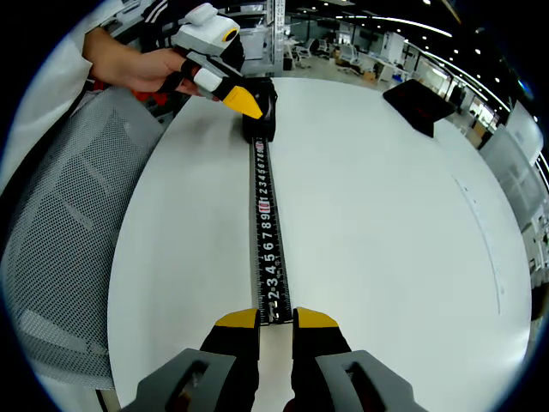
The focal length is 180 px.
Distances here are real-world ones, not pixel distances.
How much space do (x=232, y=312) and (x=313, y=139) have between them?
0.796 feet

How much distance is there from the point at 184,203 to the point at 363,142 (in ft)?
0.905

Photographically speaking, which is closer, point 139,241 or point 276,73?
point 139,241

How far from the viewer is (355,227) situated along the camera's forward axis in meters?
0.175

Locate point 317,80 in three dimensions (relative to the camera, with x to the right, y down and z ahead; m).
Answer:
(0.124, -0.418, 0.426)

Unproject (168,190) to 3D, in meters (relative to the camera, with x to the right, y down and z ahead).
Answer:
(-0.133, -0.033, 0.193)

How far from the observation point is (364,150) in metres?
0.244

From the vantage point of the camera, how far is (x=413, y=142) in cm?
28.4

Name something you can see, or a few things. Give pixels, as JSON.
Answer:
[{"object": "grey mesh chair", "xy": [59, 257]}]

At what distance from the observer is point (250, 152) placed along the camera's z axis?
227mm

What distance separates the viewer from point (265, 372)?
0.105 meters

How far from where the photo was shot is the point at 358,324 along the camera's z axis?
127 mm

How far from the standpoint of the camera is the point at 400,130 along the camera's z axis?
0.303 meters

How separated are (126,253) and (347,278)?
23.1 centimetres

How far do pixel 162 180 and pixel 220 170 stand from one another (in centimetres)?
8.1

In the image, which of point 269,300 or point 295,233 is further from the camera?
point 295,233

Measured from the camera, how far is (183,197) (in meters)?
0.187

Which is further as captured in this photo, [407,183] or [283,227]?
[407,183]
